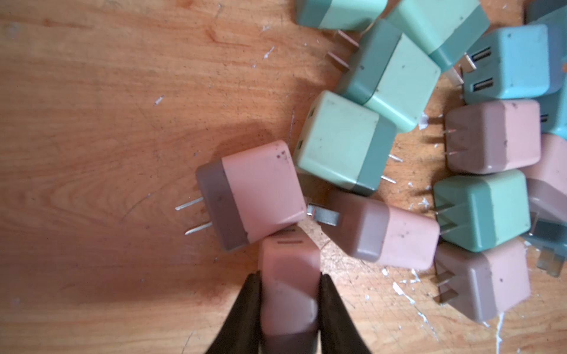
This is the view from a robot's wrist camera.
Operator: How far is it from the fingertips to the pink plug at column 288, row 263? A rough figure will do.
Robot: Looks like 3 cm.
